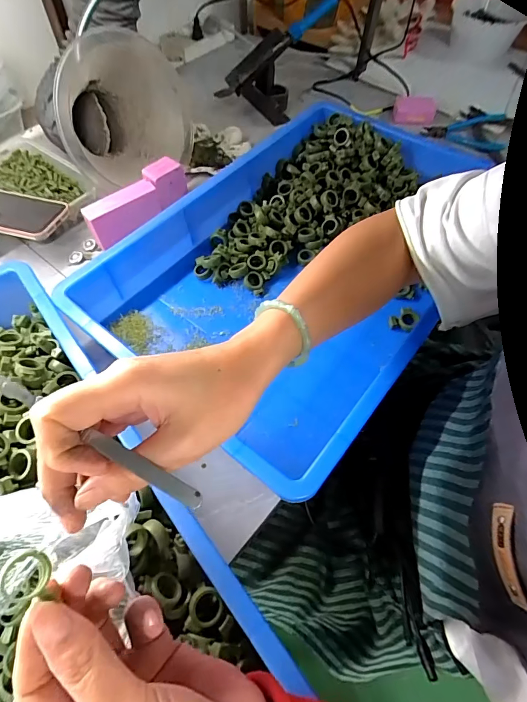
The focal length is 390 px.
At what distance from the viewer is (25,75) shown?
3.397 feet

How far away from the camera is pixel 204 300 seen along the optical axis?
1.772 feet

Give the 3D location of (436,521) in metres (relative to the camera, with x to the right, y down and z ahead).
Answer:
(0.151, 0.149, 0.341)

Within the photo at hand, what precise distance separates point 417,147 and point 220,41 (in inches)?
27.55

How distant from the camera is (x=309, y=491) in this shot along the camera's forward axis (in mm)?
338

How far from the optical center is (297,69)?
89.1 cm

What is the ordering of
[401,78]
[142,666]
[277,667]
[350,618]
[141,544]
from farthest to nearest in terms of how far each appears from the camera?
[401,78] → [350,618] → [141,544] → [277,667] → [142,666]

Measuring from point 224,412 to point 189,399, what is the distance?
23 millimetres

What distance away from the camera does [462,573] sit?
297mm

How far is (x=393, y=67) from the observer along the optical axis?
33.86 inches

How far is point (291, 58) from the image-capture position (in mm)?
861

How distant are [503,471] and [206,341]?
0.350 metres

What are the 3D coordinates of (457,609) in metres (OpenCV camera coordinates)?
(0.150, 0.199, 0.302)

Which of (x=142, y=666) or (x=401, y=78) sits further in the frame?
(x=401, y=78)

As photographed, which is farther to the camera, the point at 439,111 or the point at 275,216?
the point at 439,111

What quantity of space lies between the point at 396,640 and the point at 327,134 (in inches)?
28.69

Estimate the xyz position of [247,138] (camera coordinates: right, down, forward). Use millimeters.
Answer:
(-31, -410, 753)

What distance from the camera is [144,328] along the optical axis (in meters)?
0.511

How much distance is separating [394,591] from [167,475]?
1.308 feet

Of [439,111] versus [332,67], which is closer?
[439,111]

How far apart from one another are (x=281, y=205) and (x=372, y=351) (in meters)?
0.269

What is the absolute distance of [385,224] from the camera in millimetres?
358

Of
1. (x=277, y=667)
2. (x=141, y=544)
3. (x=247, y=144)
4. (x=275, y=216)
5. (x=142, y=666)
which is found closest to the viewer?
(x=142, y=666)
